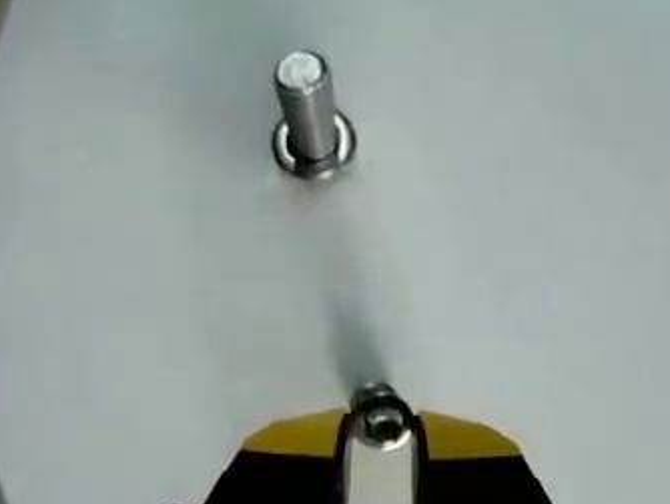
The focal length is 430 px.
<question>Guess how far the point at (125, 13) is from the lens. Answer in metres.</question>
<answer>Maybe 0.225 m.</answer>
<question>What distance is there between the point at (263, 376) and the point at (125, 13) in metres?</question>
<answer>I'd say 0.240 m.</answer>
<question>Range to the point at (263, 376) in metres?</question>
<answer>The depth is 0.170 m.</answer>
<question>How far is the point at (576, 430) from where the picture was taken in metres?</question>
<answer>Around 0.155 m.</answer>
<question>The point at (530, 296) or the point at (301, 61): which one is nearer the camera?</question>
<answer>I'd say the point at (301, 61).</answer>
